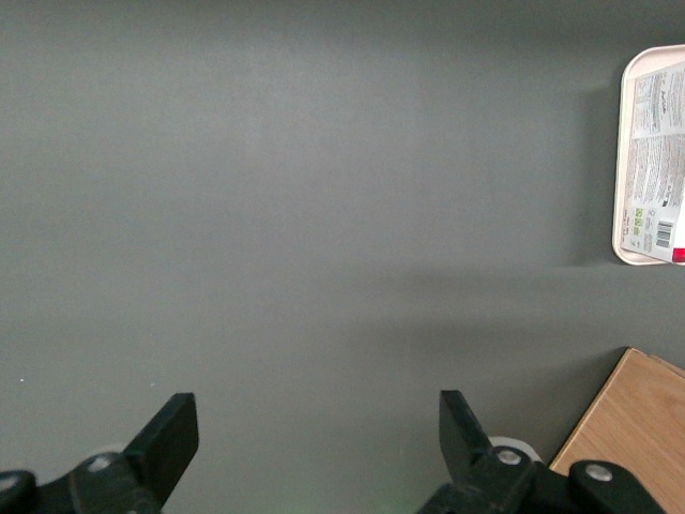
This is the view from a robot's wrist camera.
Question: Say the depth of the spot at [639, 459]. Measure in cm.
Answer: roughly 48.7 cm

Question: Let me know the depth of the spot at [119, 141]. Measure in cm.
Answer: roughly 54.7 cm

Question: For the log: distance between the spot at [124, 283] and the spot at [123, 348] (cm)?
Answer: roughly 10.2 cm

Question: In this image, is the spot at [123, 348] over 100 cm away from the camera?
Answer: no

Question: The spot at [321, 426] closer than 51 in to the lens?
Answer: yes

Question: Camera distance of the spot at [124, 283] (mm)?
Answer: roughly 590 mm

